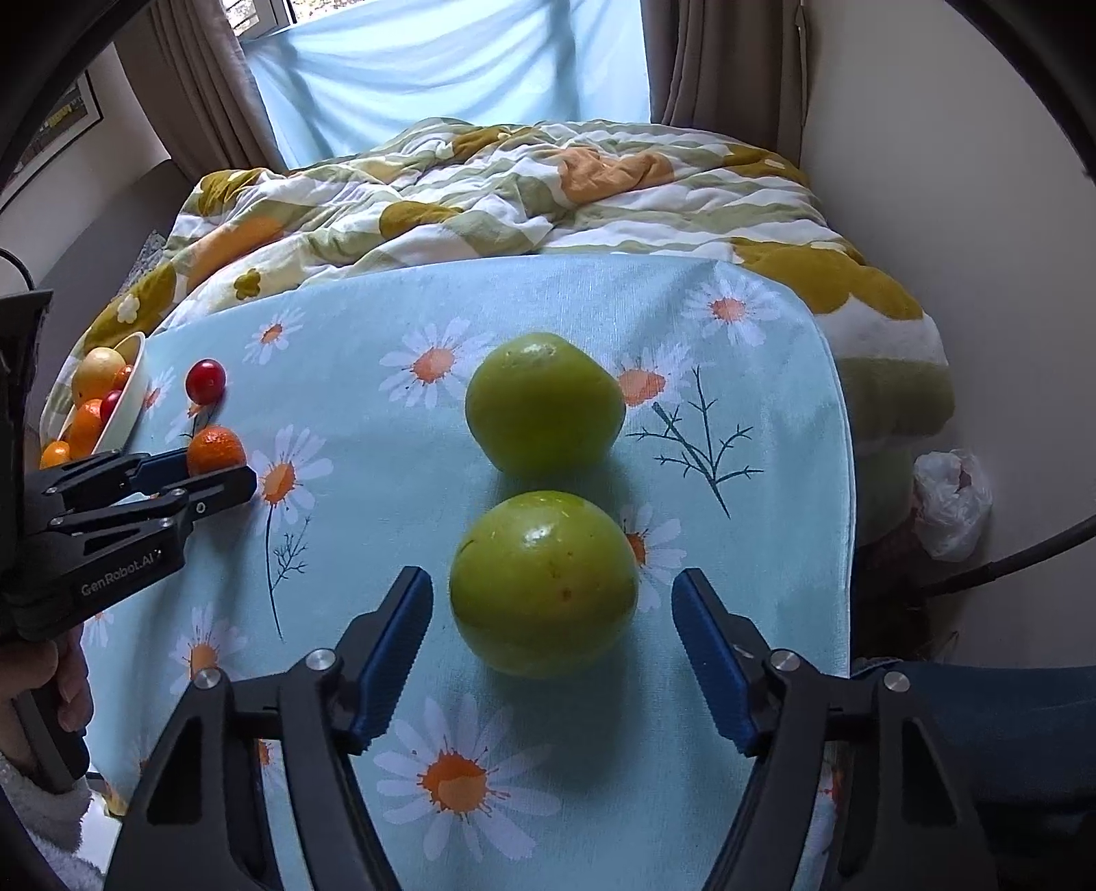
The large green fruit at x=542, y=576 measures 4.8 cm across.
